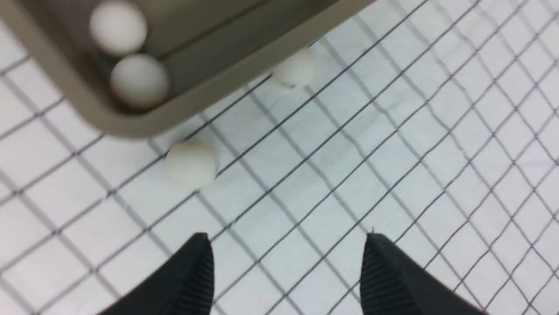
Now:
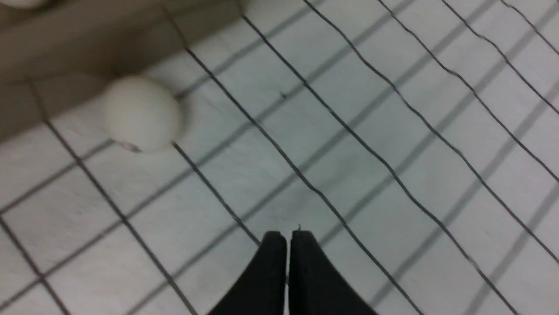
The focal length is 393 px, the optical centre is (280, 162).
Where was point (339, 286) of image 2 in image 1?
on the gripper
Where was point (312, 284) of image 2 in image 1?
on the gripper
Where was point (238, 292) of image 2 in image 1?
on the gripper
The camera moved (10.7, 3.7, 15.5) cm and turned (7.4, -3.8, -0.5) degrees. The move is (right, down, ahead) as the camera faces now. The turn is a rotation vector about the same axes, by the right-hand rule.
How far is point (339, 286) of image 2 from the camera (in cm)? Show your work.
In image 1: it moves with the camera, so can't triangulate
Depth by eye ≈ 8.6 cm
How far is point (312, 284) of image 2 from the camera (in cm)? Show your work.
In image 1: it moves with the camera, so can't triangulate
Depth by eye ≈ 8.6 cm
